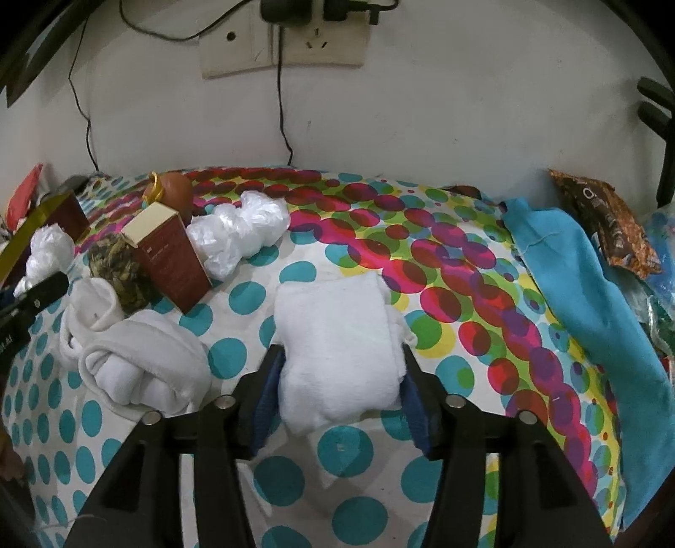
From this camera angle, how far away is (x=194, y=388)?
9.2cm

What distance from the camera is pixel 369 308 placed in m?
0.107

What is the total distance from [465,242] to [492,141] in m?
0.119

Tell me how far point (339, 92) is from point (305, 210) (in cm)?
12.2

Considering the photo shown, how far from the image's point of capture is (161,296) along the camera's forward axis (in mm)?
150

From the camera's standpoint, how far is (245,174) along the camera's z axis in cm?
25.4

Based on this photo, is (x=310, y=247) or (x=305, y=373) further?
(x=310, y=247)

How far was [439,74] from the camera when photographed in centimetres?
15.9

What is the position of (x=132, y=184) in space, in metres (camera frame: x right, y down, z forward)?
(-0.294, -0.147, 0.266)

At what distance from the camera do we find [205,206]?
21.6cm

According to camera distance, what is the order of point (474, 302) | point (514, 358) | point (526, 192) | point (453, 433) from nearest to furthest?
point (453, 433)
point (514, 358)
point (474, 302)
point (526, 192)

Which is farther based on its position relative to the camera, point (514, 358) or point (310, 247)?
point (310, 247)

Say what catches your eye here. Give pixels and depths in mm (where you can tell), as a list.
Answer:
- blue cloth [570, 291]
- brown round toy [173, 188]: 143 mm
- folded white cloth [338, 337]: 100 mm
- maroon box [169, 257]: 114 mm
- brown snack packet [603, 224]

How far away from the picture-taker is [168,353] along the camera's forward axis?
0.091 metres

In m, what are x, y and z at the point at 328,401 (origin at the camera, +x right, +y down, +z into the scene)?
(-0.003, 0.043, 0.090)

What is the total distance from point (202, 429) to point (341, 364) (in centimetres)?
5.5

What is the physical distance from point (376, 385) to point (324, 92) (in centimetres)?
24.4

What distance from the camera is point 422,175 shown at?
244 mm
